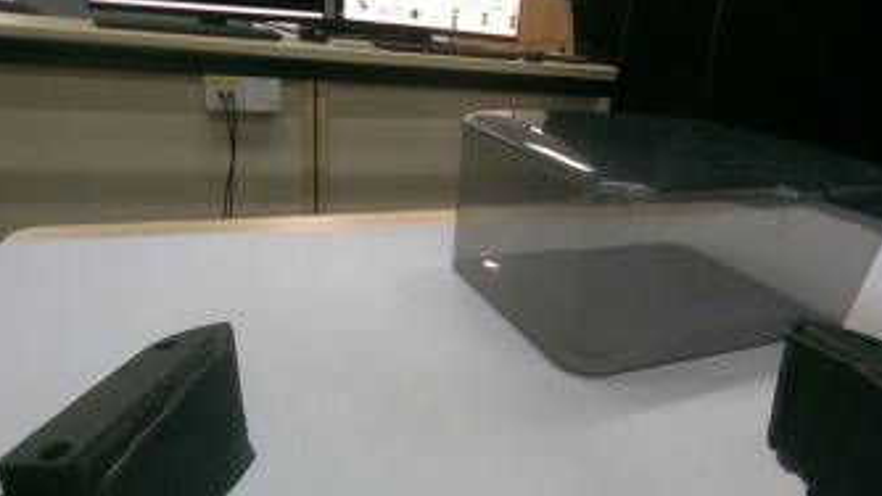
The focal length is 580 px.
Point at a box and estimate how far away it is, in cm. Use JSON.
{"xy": [666, 236], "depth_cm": 26.6}
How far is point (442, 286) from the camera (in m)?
0.38
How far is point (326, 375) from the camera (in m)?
0.28
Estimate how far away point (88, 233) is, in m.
0.45
